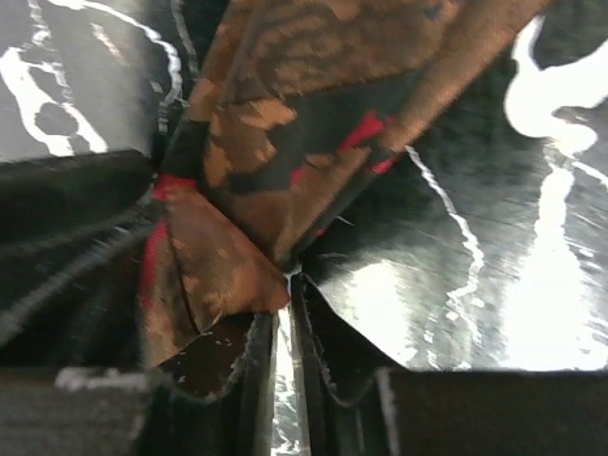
How far are the spot at pixel column 554, row 138 and the spot at pixel column 122, row 165 from each other?
[A] 9.5 centimeters [B] 19.9 centimeters [C] 41.4 centimeters [D] 86.3 centimeters
A

Where along the depth axis is the spot at pixel column 502, row 214, counting from the camera?
[A] 6.3 centimeters [B] 3.4 centimeters [C] 21.4 centimeters [D] 11.6 centimeters
D

How far apart are the spot at pixel column 502, row 214 and the spot at pixel column 144, row 271 in real space, point to point?
[A] 4.4 centimeters [B] 14.5 centimeters [C] 26.2 centimeters [D] 8.0 centimeters
D

How far back from the lens is the spot at pixel column 554, row 138?
[A] 4.8 centimeters [B] 10.1 centimeters [C] 44.8 centimeters [D] 21.3 centimeters
B

how much deeper in the frame is the spot at pixel column 144, row 271 than the spot at pixel column 29, row 247
[cm]
2.2 centimeters

Does the spot at pixel column 257, row 161 fall at a range of less than 20 centimeters from the camera?
[A] Yes [B] No
A

